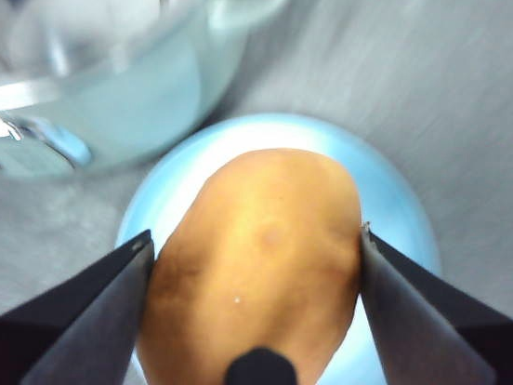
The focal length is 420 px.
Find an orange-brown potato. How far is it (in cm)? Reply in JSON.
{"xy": [256, 269], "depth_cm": 9.8}
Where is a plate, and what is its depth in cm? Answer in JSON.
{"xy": [164, 198], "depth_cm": 28.4}
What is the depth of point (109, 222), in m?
0.29
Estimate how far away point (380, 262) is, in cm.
10.9
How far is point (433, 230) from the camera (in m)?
0.29
